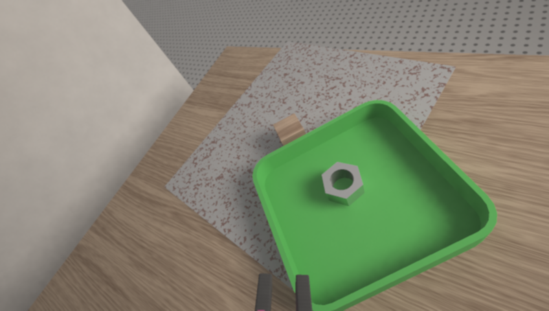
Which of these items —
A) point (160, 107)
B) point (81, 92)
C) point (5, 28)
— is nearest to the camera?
point (5, 28)

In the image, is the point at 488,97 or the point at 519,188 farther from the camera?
the point at 488,97

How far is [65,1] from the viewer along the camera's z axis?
0.529 m

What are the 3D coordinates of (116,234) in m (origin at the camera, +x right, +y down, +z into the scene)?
(-0.225, 0.112, 0.384)

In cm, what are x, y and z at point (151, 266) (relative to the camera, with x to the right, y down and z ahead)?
(-15.3, 13.8, 33.6)

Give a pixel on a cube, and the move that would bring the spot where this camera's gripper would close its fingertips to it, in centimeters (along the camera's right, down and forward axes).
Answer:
(289, 129), offset (1.4, -8.9, 21.1)

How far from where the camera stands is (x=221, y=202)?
350 millimetres

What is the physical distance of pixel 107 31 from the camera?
1.969 feet

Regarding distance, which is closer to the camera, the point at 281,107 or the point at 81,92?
the point at 281,107

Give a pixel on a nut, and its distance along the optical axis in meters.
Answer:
(340, 173), 0.298 meters

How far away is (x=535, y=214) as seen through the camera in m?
0.232

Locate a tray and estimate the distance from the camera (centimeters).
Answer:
(382,220), 26.7 centimeters

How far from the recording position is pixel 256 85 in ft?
1.481

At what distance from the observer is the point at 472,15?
4.397ft

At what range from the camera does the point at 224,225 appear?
33.0 centimetres

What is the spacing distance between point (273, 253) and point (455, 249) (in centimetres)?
16.6

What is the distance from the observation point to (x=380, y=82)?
364mm

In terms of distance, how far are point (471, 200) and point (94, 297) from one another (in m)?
0.436

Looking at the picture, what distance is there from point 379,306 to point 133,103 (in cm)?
68.8

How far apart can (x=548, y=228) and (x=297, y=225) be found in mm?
214
